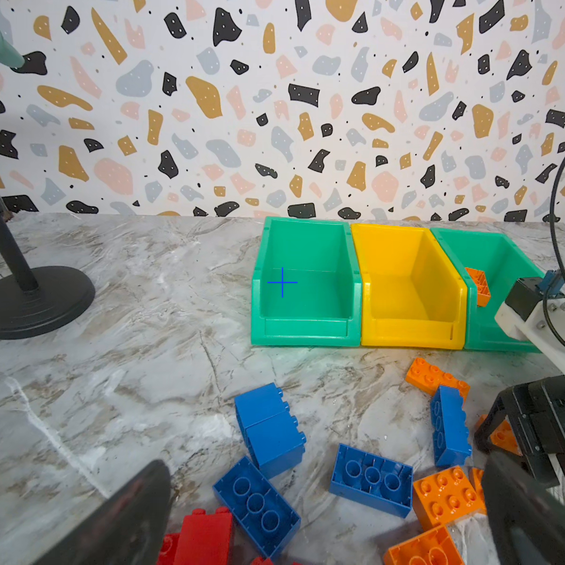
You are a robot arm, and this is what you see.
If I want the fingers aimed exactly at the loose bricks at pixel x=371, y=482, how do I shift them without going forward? Right 38 millimeters, down 158 millimeters.
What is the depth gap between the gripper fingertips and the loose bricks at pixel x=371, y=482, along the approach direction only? About 104 millimeters.
